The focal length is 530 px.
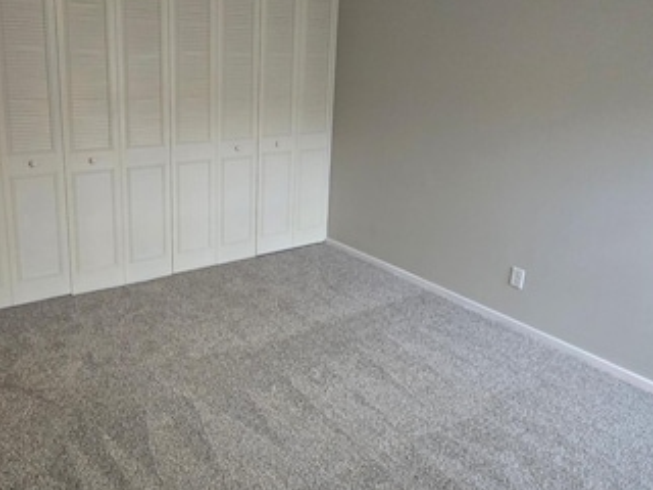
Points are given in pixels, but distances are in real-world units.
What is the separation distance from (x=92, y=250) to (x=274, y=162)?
1570 millimetres

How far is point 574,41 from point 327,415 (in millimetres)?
2303

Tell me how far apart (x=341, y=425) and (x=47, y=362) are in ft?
5.05

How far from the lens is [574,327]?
326 cm

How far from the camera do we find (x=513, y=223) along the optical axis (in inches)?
134

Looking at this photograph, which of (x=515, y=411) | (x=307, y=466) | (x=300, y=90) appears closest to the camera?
(x=307, y=466)

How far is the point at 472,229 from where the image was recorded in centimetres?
362

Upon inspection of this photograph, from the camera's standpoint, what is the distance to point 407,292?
154 inches

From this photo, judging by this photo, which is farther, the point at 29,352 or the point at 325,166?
the point at 325,166

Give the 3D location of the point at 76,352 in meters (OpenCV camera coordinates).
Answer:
(-1.38, 0.57, 2.81)

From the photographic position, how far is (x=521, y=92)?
317 cm

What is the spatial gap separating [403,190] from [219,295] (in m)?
1.55

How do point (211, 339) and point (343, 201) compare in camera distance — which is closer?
point (211, 339)

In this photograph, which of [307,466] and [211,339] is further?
[211,339]

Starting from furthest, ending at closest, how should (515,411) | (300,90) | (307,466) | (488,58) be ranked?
(300,90), (488,58), (515,411), (307,466)

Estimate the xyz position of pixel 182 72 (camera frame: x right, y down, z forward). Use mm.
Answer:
(-1016, -1209, 3458)

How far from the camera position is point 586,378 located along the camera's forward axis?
3.08m

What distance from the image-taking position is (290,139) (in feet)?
14.0

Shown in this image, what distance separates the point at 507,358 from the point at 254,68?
8.37 ft

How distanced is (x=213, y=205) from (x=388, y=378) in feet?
6.19

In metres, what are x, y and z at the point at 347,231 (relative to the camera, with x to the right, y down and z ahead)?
(0.14, -0.14, 4.57)

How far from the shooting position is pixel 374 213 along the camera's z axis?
4.28 metres

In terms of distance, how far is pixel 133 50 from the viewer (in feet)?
10.5
